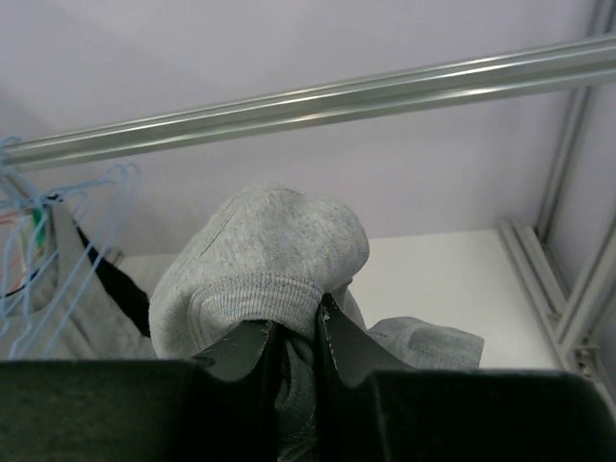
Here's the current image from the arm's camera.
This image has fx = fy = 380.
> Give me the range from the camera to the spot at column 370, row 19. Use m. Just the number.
0.583
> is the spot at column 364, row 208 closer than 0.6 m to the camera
No.
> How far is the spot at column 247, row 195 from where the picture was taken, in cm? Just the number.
14.9
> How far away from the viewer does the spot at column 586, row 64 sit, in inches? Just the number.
11.8
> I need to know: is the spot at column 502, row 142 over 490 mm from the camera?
Yes.
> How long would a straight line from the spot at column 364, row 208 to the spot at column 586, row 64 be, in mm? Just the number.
566
